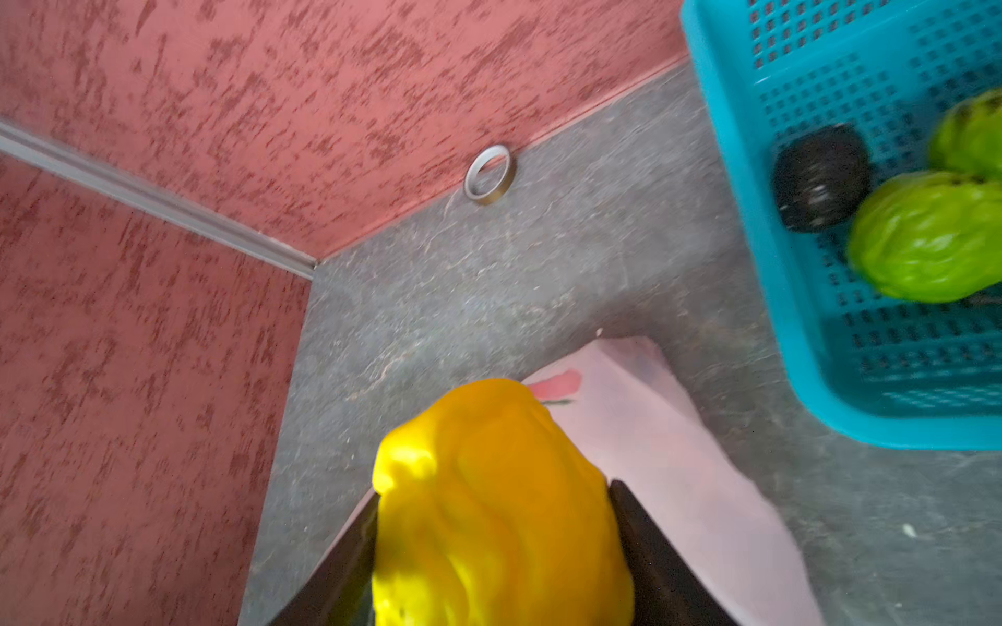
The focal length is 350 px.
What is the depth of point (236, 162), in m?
0.59
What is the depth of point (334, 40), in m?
0.41
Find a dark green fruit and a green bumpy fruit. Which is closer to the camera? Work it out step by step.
Dark green fruit: pixel (822, 168), depth ≈ 24.1 cm
Green bumpy fruit: pixel (903, 246), depth ≈ 20.4 cm
Compare the depths: 20.4 < 24.1
Closer to the camera: green bumpy fruit
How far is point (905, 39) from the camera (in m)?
0.28
